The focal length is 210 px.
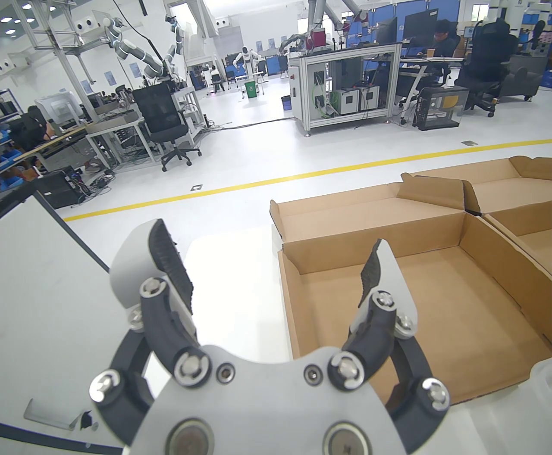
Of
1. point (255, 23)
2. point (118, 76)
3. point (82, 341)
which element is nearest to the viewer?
point (82, 341)

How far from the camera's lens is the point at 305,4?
4.322m

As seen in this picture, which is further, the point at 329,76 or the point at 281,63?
the point at 281,63

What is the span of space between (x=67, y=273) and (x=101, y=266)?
9.2 centimetres

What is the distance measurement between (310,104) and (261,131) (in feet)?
3.112

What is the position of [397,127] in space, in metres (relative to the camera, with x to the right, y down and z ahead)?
(1.691, -1.341, 2.615)

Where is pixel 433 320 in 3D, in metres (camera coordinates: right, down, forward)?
(0.221, 0.122, 0.264)

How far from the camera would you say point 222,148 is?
3150mm

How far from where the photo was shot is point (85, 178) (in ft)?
10.697

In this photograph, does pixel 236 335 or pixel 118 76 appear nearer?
pixel 236 335

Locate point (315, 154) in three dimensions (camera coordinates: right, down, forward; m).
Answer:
(0.555, -0.887, 2.429)

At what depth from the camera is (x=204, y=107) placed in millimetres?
5437

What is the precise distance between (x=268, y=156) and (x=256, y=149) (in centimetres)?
37.5

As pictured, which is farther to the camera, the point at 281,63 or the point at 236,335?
the point at 281,63

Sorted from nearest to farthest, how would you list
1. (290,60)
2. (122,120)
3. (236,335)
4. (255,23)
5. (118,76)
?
(236,335)
(290,60)
(122,120)
(118,76)
(255,23)

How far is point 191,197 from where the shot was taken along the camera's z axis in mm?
2196

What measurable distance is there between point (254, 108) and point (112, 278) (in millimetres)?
5548

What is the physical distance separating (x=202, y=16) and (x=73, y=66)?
3203mm

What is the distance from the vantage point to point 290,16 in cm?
462.8

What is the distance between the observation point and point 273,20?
15.458 ft

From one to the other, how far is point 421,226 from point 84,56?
19.125 ft

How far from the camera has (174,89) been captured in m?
3.289

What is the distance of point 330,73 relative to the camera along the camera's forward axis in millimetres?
2808
